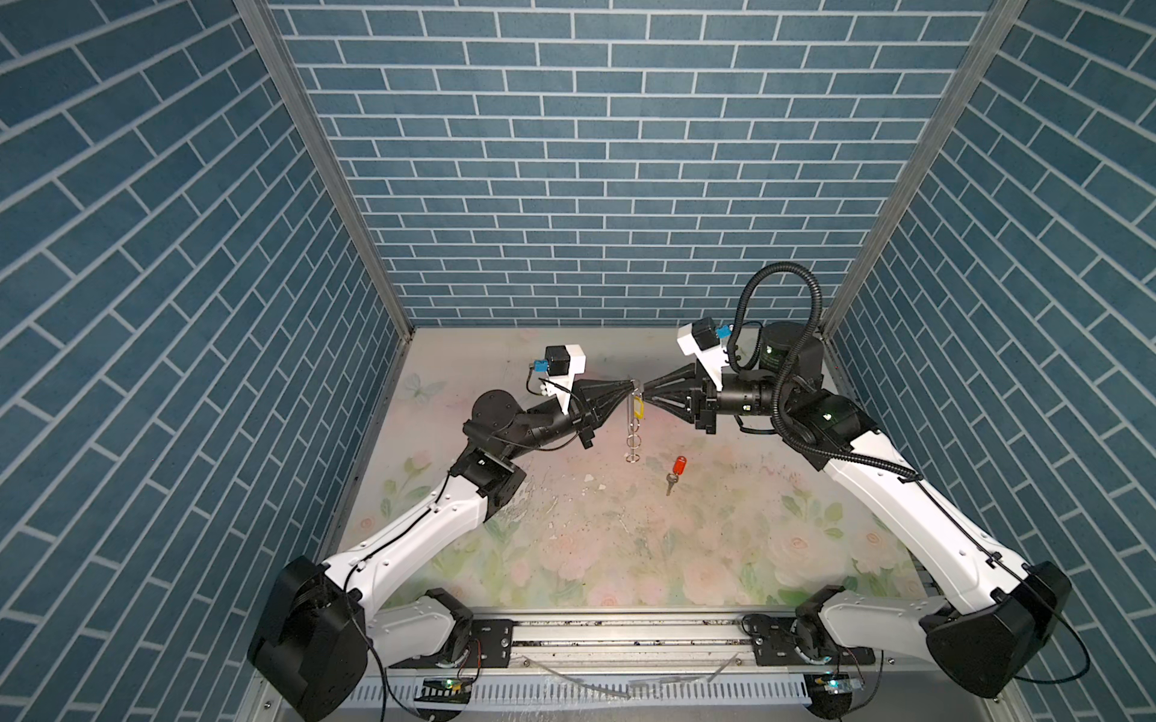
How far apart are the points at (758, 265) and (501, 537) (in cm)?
87.2
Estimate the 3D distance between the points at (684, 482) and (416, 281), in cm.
83.0
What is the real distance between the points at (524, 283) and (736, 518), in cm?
75.3
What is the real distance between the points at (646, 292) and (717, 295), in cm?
19.3
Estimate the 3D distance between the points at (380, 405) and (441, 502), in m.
0.72
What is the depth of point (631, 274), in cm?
113.4
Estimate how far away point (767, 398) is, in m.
0.57
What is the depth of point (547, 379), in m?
0.56
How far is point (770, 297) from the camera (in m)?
1.20
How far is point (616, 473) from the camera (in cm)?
96.0
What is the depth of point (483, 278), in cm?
113.8
